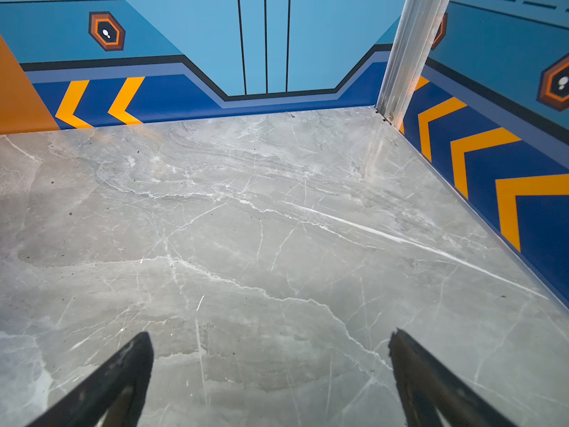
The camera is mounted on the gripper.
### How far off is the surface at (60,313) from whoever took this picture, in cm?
17.9 cm

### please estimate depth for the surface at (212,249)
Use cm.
22.3 cm

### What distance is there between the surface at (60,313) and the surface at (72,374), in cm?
4.9 cm

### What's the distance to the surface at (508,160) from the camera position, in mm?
293 mm

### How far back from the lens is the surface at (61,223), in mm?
235 mm

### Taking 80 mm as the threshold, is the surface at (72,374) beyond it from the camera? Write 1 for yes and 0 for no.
1

